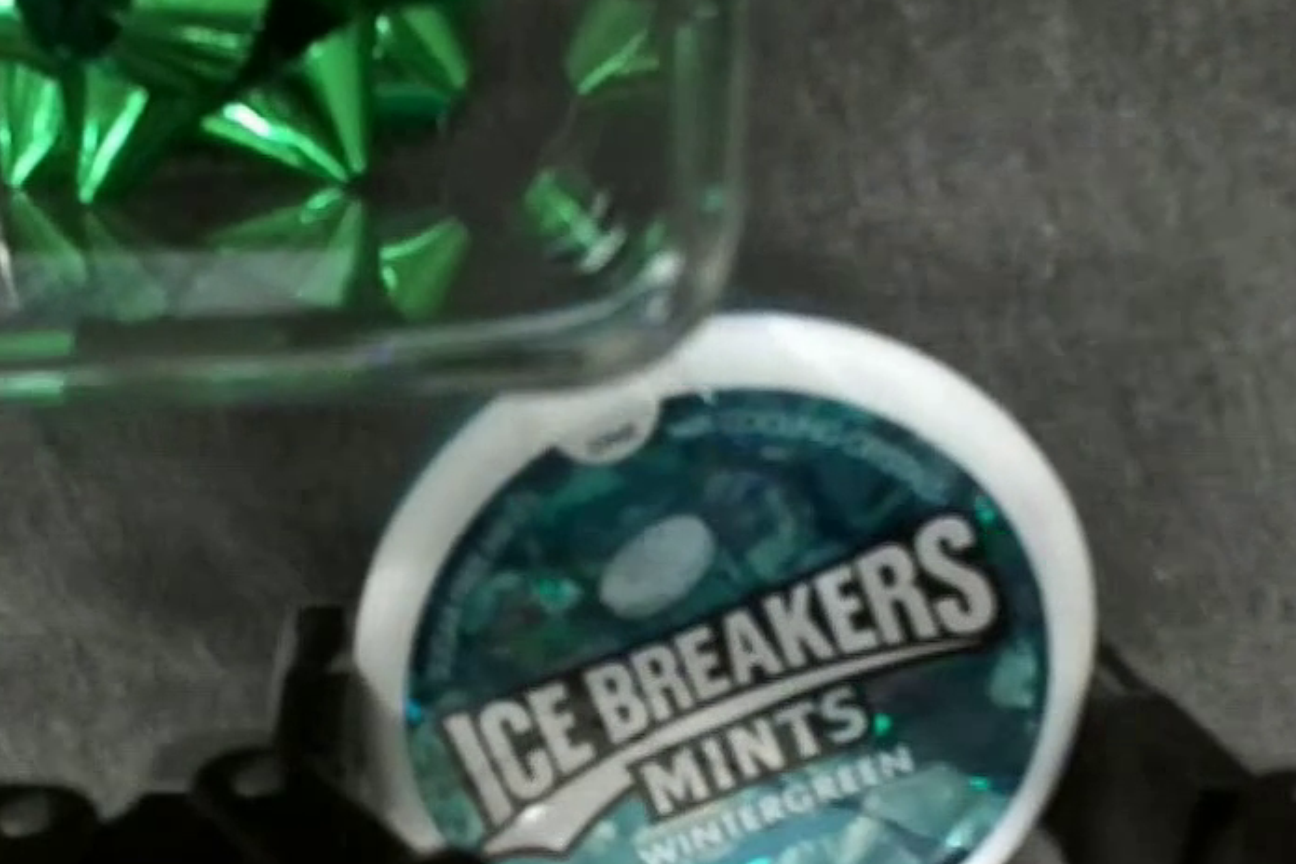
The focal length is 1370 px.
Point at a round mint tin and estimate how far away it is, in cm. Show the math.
Location: (727, 643)
Opposite edges: (435, 459), (1036, 817)
Size in pixels = sqrt((1036 - 435)^2 + (817 - 459)^2) = 700 px
Real size: about 7.8 cm
Depth = focal length * real size / size in pixels = 1370 * 7.8 / 700 = 15.3 cm
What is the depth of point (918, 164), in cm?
15.7
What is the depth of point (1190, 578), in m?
0.175
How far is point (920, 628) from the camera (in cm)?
14.4
